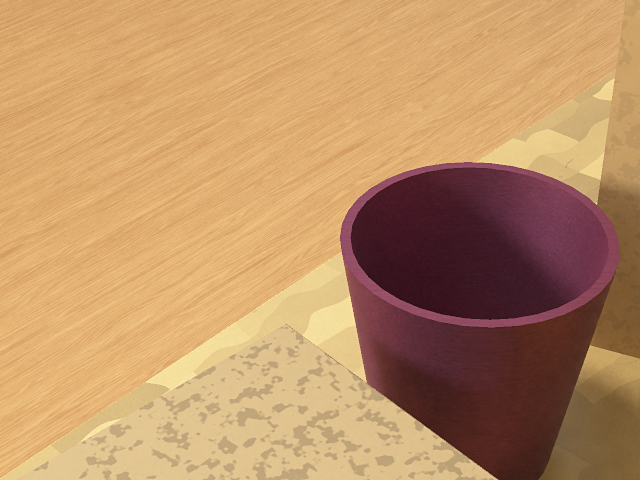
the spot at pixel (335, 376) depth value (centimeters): 31.1
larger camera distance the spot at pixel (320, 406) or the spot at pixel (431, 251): spot at pixel (431, 251)
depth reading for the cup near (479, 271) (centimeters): 38.9
